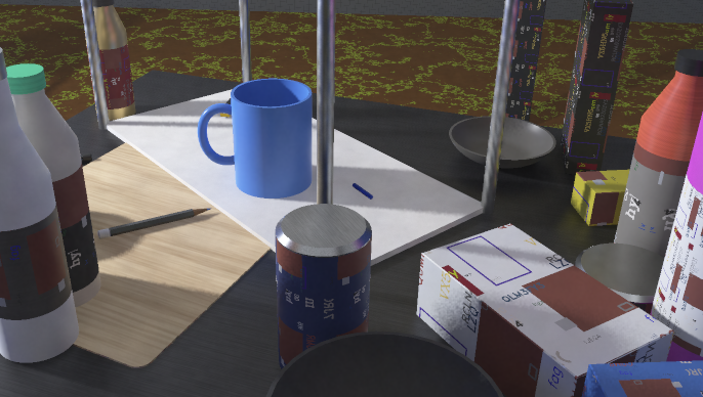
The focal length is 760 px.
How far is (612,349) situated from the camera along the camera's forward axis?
50.6cm

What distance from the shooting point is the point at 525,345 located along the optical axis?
20.40 inches

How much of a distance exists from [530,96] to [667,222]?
7.426 feet

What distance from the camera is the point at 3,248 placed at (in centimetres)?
51.8

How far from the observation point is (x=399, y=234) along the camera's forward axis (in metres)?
0.729

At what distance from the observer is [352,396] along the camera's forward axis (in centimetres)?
52.2

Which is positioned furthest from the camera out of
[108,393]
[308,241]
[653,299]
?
[653,299]

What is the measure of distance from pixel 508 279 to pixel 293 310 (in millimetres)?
166

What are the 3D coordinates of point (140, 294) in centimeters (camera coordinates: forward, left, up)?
(64.5, 17.9, -8.1)

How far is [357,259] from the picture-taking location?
504 mm

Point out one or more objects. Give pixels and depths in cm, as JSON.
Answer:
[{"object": "bottle", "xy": [664, 155], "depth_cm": 63.1}, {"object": "can", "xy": [321, 276], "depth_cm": 50.0}, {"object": "box", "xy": [532, 320], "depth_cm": 53.0}, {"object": "bowl", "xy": [513, 141], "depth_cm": 92.2}]

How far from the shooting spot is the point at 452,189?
2.660 feet

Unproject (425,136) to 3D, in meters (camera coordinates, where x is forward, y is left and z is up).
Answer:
(0.944, -0.092, 0.077)

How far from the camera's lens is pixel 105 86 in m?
0.945

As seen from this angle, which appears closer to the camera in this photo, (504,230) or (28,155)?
(28,155)

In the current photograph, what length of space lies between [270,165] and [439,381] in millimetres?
326

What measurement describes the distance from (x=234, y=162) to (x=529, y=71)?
219.0cm

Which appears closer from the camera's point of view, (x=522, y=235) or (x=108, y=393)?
(x=108, y=393)
